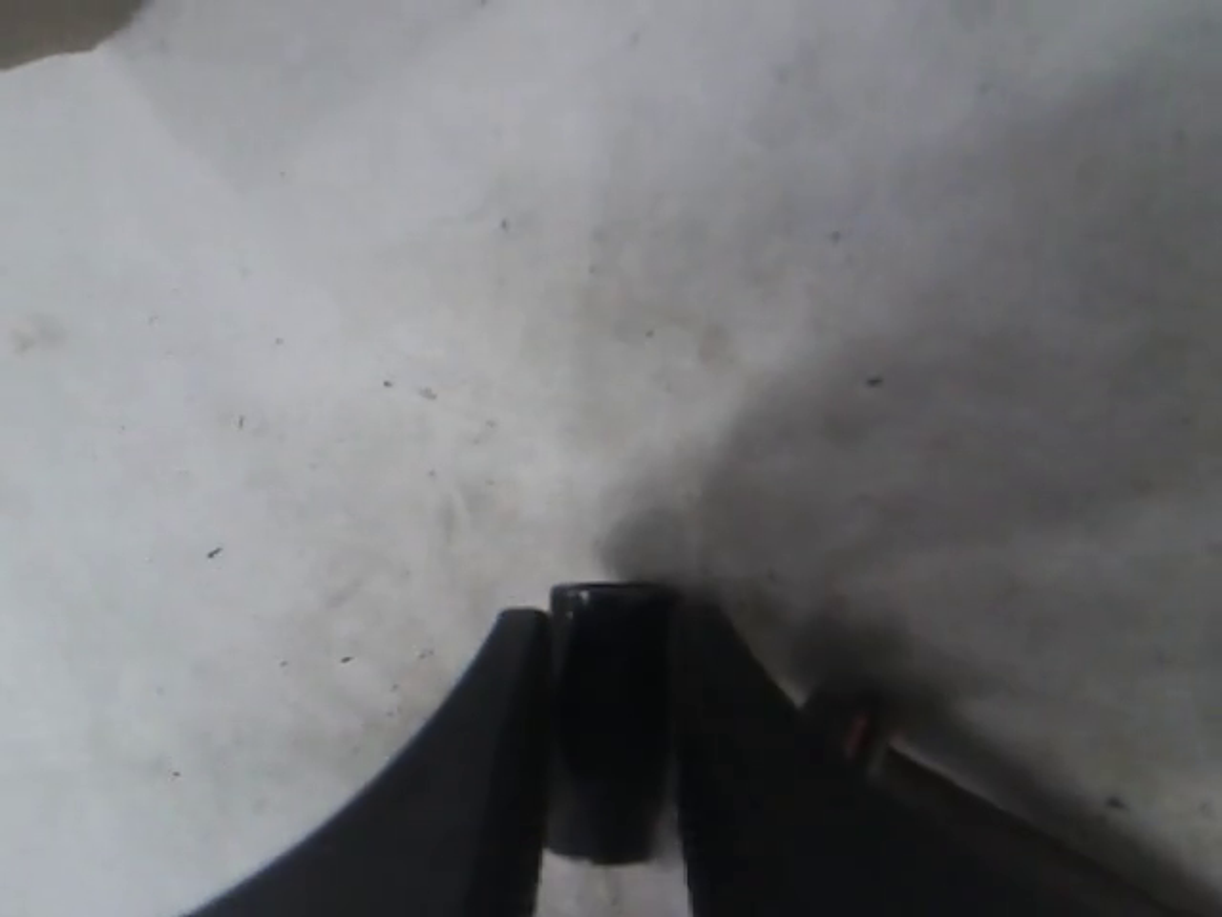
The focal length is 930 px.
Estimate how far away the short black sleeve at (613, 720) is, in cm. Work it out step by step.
Physical size ≈ 3.3 cm
Edges: (611, 864), (616, 583)
Size in the image = √((616 − 611)² + (864 − 583)²) = 281 px
Distance = focal length × physical size / size in the image = 930 × 3.3 / 281 = 10.9 cm
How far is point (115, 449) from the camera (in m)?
0.20
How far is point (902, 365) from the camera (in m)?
0.10
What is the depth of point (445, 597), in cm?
16.0
